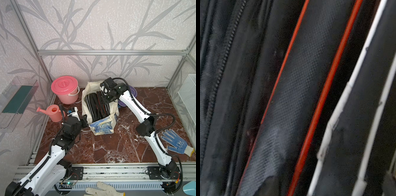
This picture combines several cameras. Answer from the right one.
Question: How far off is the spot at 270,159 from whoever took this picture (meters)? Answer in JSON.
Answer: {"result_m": 0.103}

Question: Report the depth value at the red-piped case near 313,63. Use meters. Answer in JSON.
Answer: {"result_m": 0.098}

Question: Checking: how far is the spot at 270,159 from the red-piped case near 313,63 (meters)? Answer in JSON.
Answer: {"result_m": 0.047}

